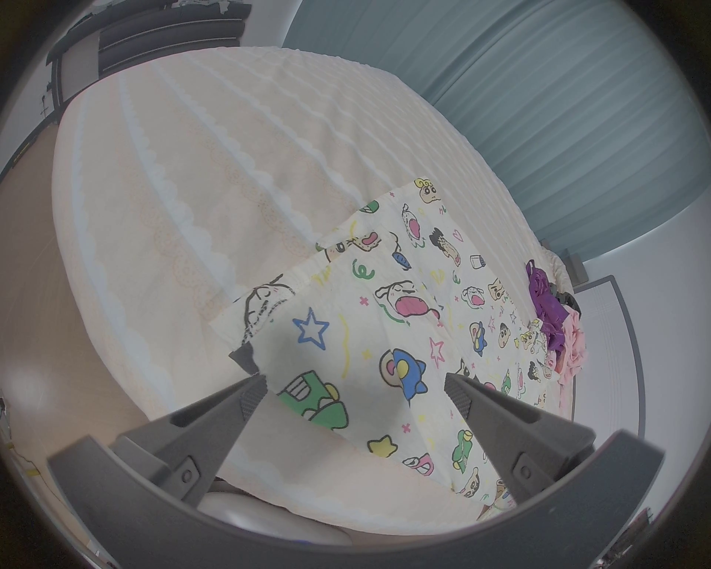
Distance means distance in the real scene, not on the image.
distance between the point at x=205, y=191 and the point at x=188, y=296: 9 centimeters.
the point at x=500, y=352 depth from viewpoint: 25 centimeters.
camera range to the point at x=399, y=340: 15 centimeters.
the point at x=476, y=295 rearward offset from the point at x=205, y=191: 13 centimeters.
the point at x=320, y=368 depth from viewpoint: 12 centimeters.
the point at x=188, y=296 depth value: 10 centimeters.
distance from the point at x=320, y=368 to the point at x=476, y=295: 25 centimeters.
